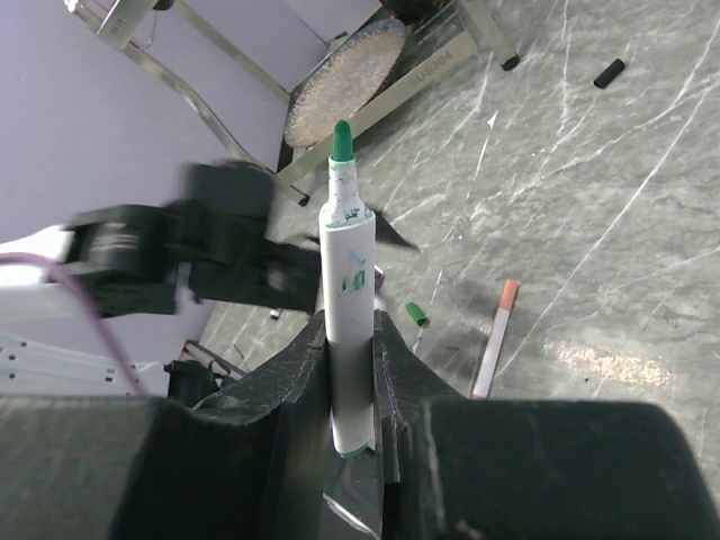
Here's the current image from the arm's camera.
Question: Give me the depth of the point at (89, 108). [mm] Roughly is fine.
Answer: About 713 millimeters from the camera.

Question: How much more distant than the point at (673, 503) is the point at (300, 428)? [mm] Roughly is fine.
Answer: The point at (300, 428) sits 46 millimeters further back.

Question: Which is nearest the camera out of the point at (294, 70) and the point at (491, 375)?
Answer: I'd say the point at (491, 375).

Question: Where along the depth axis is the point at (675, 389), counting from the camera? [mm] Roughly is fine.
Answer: 319 millimeters, roughly.

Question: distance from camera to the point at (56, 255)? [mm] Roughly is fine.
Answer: Roughly 317 millimeters from the viewpoint.

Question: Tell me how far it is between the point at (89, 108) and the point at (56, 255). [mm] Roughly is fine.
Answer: Roughly 521 millimeters.

